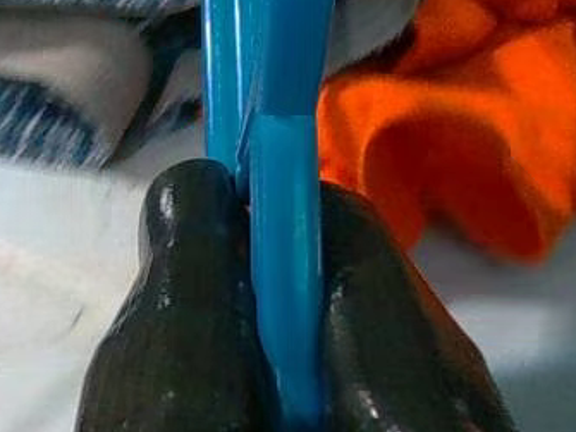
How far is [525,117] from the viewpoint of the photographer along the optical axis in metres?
0.22

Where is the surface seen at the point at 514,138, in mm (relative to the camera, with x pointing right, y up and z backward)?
(64, 22, -204)

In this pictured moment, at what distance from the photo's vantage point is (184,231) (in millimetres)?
75

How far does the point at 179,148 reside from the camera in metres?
0.24

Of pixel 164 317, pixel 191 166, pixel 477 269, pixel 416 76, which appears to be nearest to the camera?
pixel 164 317

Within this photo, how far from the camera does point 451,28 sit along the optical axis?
9.46 inches

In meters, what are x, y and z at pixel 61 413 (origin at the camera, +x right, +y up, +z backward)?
(-0.051, -0.045, -0.157)

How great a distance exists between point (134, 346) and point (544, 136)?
18.0 cm

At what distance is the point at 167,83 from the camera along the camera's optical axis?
228 millimetres

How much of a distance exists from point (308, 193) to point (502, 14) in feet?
0.70

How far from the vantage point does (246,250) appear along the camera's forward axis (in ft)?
0.25

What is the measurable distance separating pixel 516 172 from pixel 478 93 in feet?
0.14

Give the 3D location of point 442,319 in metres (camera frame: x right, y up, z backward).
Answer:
(0.014, -0.010, -0.069)

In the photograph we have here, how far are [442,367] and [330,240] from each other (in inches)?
0.71

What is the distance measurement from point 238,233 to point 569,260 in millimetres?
156

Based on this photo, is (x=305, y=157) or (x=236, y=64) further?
(x=236, y=64)

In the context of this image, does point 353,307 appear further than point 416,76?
No

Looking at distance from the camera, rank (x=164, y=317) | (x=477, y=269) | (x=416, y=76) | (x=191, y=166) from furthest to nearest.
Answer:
1. (x=416, y=76)
2. (x=477, y=269)
3. (x=191, y=166)
4. (x=164, y=317)

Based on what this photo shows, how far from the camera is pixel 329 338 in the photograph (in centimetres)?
6.5

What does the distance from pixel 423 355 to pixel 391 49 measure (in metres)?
0.18

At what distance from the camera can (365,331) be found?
64mm

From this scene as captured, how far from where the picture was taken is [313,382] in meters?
0.07

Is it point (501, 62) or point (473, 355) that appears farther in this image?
point (501, 62)
